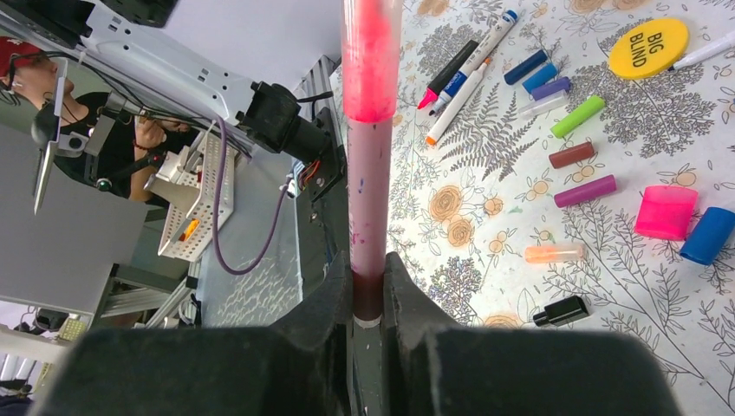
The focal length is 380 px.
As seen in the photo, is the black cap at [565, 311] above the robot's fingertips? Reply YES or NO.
NO
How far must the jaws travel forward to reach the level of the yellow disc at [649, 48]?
19.4 cm
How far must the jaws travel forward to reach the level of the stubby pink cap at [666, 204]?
6.8 cm
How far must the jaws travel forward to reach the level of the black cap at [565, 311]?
2.7 cm
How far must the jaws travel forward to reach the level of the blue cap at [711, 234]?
4.1 cm
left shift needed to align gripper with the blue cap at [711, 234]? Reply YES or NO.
NO
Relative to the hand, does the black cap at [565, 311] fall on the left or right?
Right
